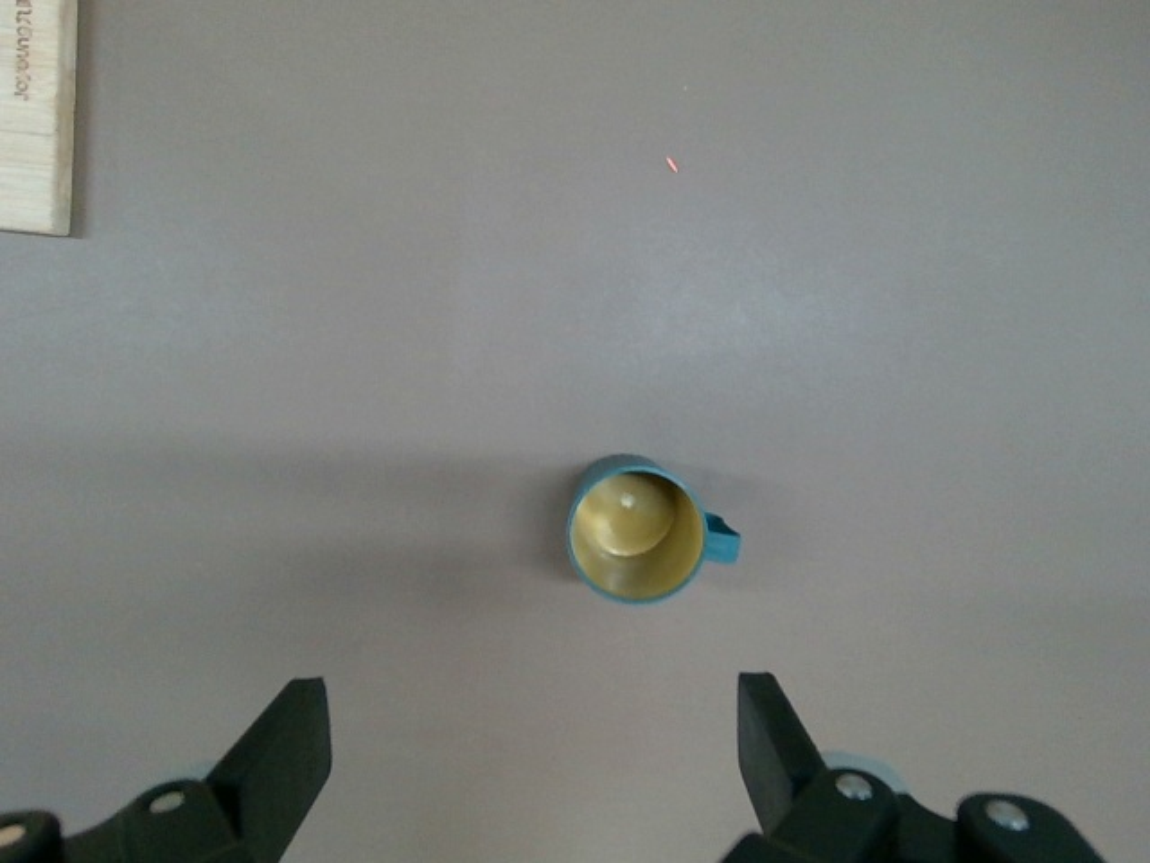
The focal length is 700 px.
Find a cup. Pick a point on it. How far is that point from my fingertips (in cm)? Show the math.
Where the fingertips would meet: pixel (533, 687), depth ~ 16.4 cm
Cup: pixel (640, 534), depth ~ 49.8 cm
Ahead = object depth - fingertip depth = 49.8 - 16.4 = 33.4 cm
Right of the fingertips ~ 5.5 cm
Down from the fingertips ~ 1.2 cm
Total distance = sqrt(ahead**2 + right**2 + down**2) = sqrt(33.4**2 + 5.5**2 + 1.2**2) = 33.9 cm
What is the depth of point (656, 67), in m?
0.47
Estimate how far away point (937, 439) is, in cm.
49.0
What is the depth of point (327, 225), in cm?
48.5
